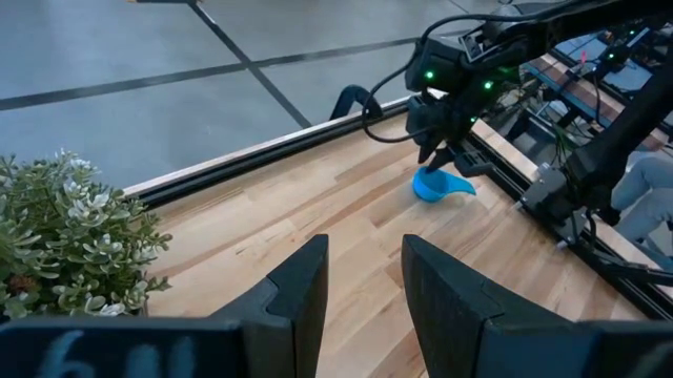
How far forward until the jaws are level with the small potted green plant?
About 71 millimeters.
left or right for the small potted green plant
Left.
